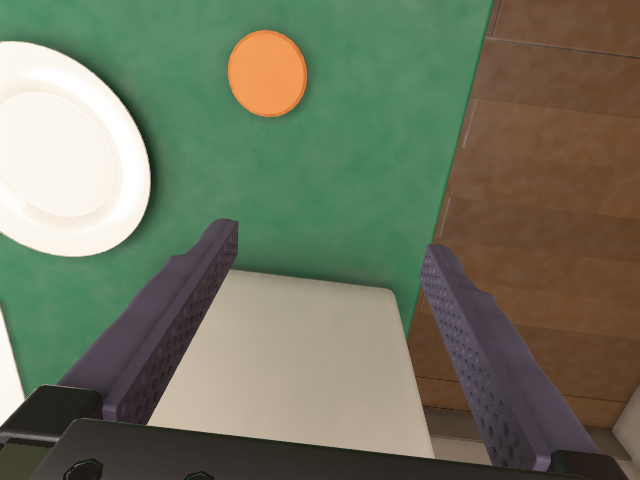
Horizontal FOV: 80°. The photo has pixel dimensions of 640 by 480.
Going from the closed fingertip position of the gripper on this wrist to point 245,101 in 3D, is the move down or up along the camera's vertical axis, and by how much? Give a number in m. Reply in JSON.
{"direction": "up", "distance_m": 0.131}

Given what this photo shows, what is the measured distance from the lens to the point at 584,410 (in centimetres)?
146.1

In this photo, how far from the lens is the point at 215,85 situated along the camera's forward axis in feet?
1.18

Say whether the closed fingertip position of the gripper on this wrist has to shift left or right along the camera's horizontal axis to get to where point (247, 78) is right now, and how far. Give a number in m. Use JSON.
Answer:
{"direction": "left", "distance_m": 0.070}

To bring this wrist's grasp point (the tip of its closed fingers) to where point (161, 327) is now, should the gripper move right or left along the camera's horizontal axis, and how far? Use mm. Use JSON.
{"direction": "left", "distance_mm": 44}

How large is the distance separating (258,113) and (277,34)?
0.07m

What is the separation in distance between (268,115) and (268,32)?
68 mm

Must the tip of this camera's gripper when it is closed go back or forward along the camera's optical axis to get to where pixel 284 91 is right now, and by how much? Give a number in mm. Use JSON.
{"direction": "forward", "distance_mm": 180}

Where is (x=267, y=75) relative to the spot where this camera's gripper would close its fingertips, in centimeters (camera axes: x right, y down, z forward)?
(-5.2, -15.1, 17.5)

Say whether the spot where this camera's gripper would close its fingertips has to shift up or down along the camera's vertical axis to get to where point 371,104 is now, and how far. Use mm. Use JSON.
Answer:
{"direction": "up", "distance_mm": 131}

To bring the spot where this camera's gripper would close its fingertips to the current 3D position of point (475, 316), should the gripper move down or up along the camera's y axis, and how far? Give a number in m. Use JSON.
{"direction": "down", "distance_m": 0.019}

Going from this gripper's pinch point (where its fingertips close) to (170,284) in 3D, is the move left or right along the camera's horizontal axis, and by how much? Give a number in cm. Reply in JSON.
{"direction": "left", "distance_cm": 4.8}

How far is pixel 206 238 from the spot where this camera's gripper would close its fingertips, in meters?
0.05

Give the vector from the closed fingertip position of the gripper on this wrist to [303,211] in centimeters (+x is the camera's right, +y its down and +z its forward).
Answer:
(-2.2, -3.4, 23.7)

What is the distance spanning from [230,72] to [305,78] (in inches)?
2.65

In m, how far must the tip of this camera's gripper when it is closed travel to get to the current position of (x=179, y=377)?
0.18

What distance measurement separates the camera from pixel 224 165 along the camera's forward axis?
0.39 m

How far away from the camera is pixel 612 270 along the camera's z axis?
122.2 centimetres

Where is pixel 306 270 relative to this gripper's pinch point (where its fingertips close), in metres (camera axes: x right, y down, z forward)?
(-0.020, 0.030, 0.265)

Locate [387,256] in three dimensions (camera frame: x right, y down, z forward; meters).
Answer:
(0.074, 0.018, 0.422)
